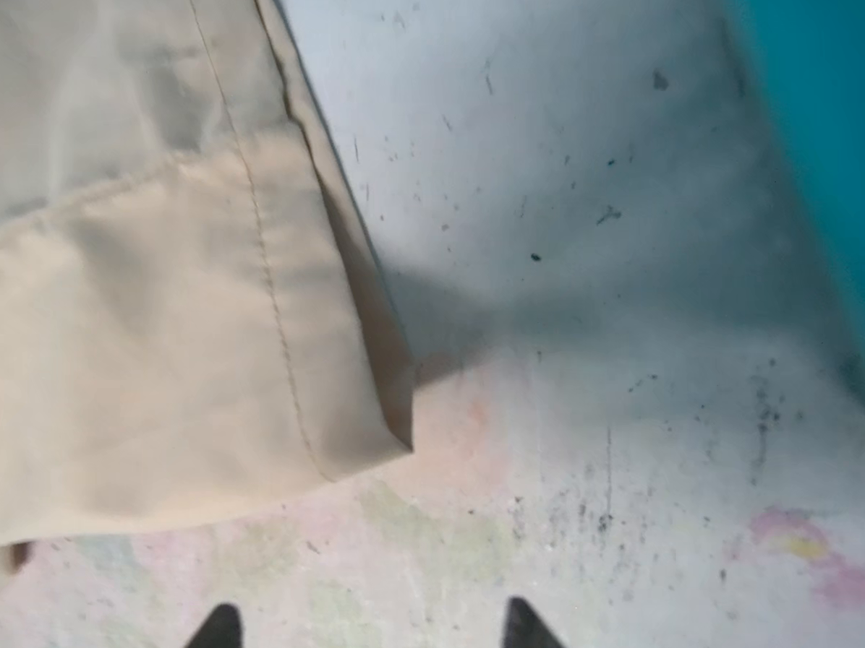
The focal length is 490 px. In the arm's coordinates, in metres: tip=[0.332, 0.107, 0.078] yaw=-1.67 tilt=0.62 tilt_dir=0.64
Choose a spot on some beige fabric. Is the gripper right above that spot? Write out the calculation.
Beige fabric: at (26, 308)
Going straight down, the gripper lands at: (445, 512)
Offset right in the picture ≈ -0.111 m
Offset up in the picture ≈ 0.059 m
Picture right, in the arm's axes = (cos(yaw), sin(yaw)) = (cos(-1.67), sin(-1.67)) = (-0.099, -0.995)
Picture up, in the arm's axes = (-sin(yaw), cos(yaw)) = (0.995, -0.099)
Move = offset right × picture right + offset up × picture up = -0.111 × (-0.099, -0.995) + 0.059 × (0.995, -0.099) = (0.070, 0.105) m
Target = tip + move = (0.332, 0.107) + (0.070, 0.105) = (0.402, 0.212) m
Distance to move = √(0.070² + 0.105²) = 0.126 m
Lined up (within 0.02 m)? 0.126 ≥ 0.02, so no
